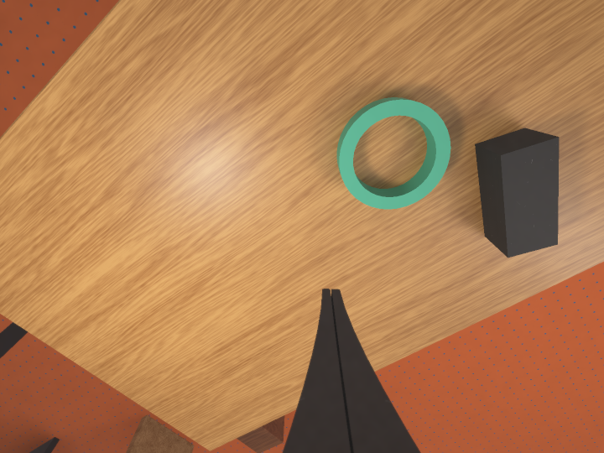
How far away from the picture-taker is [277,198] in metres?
0.335

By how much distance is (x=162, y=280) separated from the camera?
15.11 inches

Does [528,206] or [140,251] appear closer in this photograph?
[528,206]

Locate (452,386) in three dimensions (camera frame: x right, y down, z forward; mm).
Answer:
(858, 911, 1799)

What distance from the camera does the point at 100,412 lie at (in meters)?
1.920

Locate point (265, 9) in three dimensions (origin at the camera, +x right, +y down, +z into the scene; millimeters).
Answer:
(-30, -179, 261)

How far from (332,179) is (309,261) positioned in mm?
102

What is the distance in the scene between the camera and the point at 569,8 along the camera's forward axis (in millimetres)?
260

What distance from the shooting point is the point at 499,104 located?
11.53 inches

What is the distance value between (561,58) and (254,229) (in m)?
0.326

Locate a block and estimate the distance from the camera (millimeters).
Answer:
(519, 190), 282 millimeters

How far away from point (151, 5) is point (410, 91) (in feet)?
0.763

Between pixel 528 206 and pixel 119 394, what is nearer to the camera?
pixel 528 206

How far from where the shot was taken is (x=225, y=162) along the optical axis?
31.8 centimetres

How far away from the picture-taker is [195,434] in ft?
1.716

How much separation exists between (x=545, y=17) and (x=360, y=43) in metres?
0.154

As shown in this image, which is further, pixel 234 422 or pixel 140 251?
pixel 234 422

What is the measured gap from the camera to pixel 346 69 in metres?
0.280
